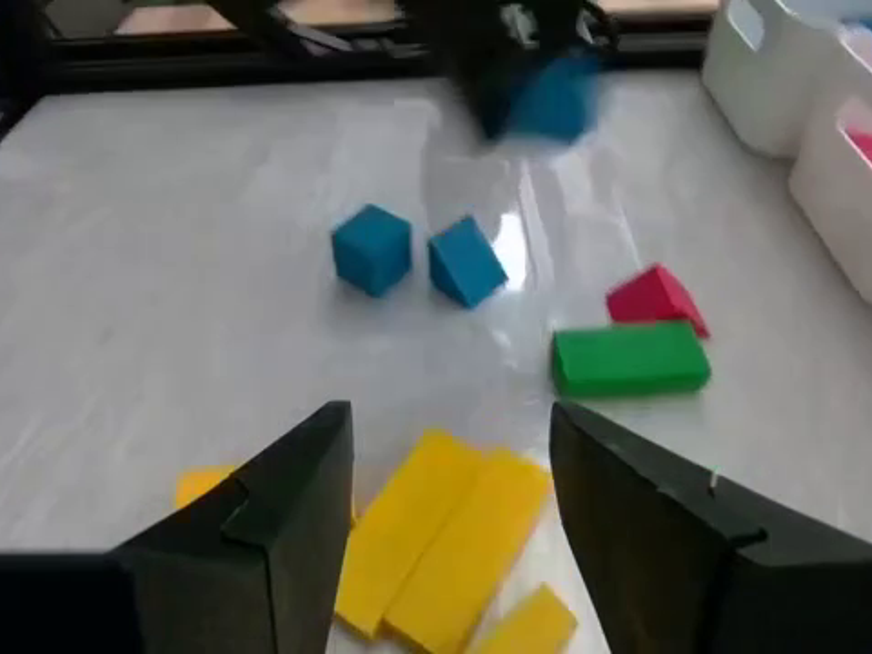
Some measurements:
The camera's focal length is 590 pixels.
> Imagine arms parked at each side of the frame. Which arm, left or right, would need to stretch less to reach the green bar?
right
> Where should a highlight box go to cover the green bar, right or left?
right
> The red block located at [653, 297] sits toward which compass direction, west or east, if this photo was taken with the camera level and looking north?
east
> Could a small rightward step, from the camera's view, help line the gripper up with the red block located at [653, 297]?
yes
